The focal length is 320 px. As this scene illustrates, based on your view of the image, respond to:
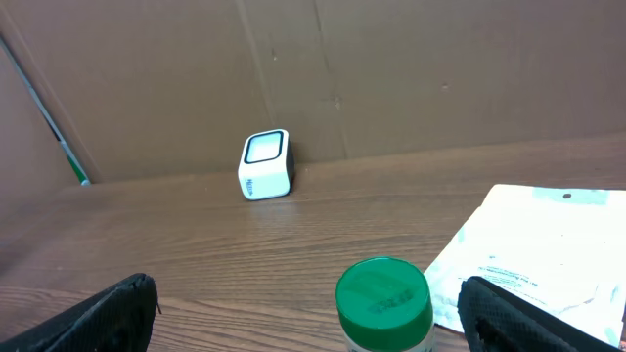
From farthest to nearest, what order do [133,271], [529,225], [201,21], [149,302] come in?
1. [201,21]
2. [133,271]
3. [529,225]
4. [149,302]

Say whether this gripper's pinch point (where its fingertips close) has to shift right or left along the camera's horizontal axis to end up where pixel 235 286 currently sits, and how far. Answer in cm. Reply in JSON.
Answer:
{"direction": "left", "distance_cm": 9.0}

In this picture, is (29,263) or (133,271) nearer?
(133,271)

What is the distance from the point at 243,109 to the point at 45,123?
28.01 inches

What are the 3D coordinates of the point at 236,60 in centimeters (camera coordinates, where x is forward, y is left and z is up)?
(63.7, 14.9, 23.0)

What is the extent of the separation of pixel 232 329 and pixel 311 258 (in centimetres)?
12.2

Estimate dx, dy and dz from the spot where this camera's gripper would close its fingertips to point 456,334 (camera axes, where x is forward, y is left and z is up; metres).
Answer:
(0.168, -0.122, -0.099)

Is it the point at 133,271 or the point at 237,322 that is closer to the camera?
the point at 237,322

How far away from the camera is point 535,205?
1.151 ft

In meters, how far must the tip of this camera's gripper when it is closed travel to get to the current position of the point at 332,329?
0.231

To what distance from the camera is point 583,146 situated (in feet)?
1.575

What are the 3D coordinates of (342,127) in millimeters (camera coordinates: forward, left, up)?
(636, -65, 94)

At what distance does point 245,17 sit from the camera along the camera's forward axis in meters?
0.589

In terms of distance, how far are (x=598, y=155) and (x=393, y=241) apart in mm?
331

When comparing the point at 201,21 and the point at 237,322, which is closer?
the point at 237,322

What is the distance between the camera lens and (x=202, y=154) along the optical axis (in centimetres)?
78.8

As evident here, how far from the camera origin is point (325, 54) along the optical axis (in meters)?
0.578

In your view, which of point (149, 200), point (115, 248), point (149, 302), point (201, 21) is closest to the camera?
point (149, 302)

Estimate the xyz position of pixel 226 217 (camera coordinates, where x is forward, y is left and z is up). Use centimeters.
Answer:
(54.8, 14.4, -7.4)

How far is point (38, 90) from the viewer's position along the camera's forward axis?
870 mm

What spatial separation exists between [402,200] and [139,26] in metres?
0.643

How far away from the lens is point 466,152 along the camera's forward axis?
0.553 metres

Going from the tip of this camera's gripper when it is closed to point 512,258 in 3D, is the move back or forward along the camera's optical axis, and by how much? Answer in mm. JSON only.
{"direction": "forward", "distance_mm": 192}

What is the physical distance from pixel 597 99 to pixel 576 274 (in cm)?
38.3

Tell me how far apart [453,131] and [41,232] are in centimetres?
87.9

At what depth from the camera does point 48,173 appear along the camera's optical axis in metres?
0.970

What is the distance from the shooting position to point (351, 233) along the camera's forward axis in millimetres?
424
